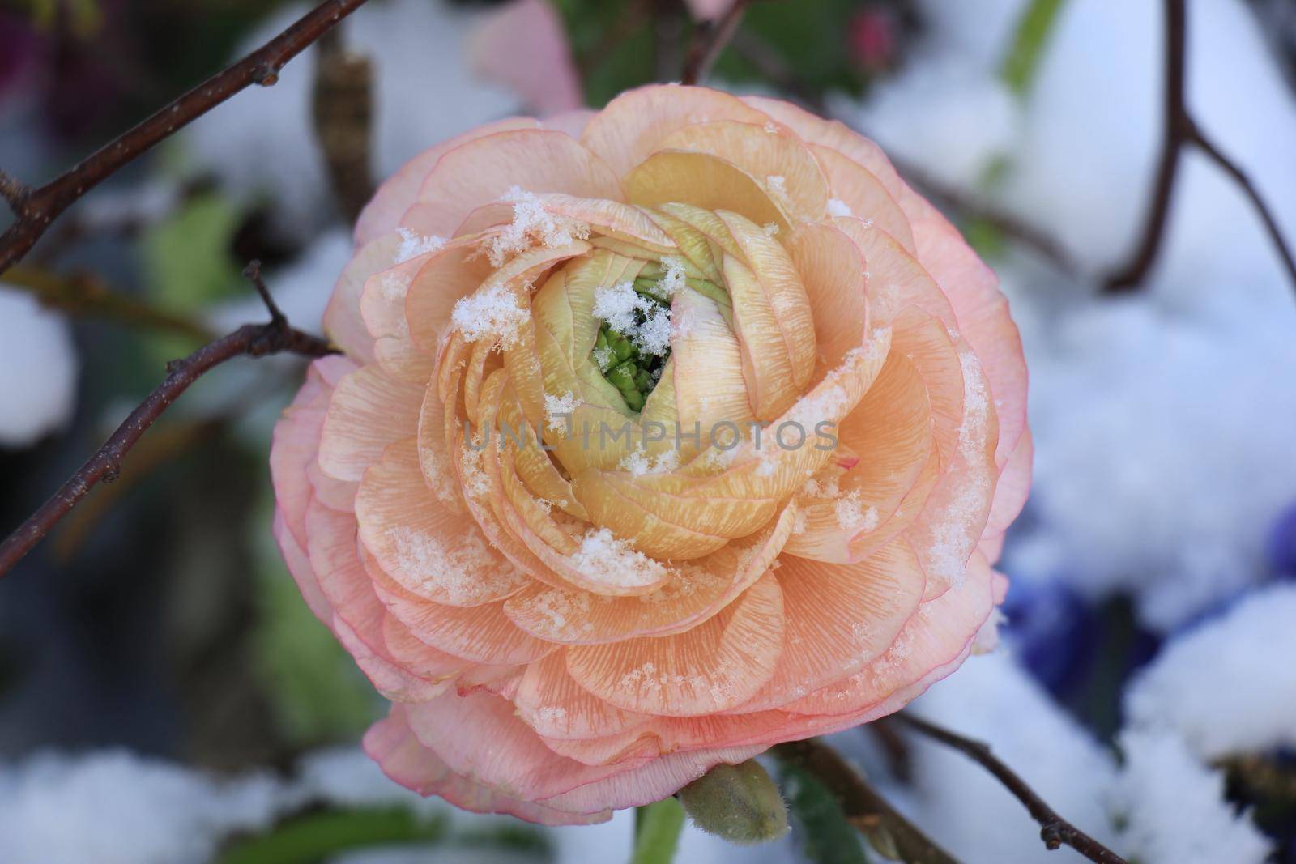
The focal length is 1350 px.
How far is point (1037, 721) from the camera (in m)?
0.20
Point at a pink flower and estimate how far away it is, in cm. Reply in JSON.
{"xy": [650, 533], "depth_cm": 13.0}
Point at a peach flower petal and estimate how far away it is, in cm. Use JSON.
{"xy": [502, 174], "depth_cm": 14.3}
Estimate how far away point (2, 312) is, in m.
0.22
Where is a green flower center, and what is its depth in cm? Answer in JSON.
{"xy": [641, 330], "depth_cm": 14.0}
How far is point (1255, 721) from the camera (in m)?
0.18
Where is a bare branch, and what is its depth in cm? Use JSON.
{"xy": [345, 121], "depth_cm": 21.0}
